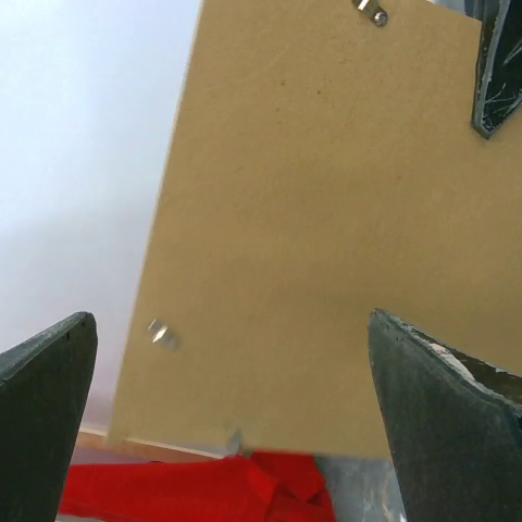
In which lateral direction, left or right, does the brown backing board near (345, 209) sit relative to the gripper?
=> right
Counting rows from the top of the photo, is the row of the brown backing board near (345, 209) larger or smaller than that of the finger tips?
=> smaller
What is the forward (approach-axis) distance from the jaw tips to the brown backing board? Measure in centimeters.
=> about 10.9 cm
